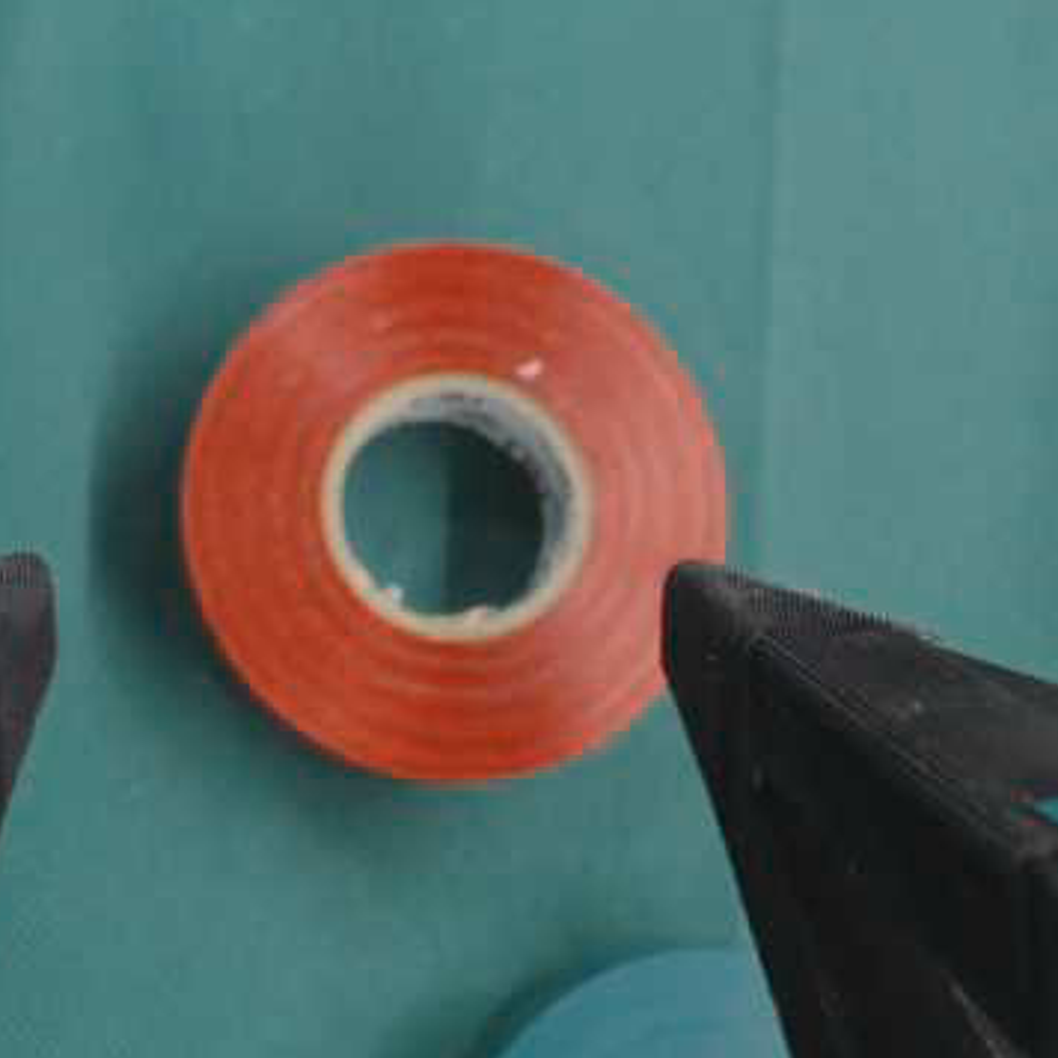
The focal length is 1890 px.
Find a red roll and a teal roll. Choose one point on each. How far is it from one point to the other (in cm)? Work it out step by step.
Red roll: pixel (494, 340), depth ≈ 25.7 cm
Teal roll: pixel (664, 1038), depth ≈ 24.5 cm
Offset across the image ≈ 9.4 cm
Depth offset = 25.7 - 24.5 = 1.2 cm
Total distance = √(offset across the image² + depth offset²) = √(9.4² + 1.2²) = 9.5 cm
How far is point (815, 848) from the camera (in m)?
0.137
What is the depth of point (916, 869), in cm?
11.0
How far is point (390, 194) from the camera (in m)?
0.278
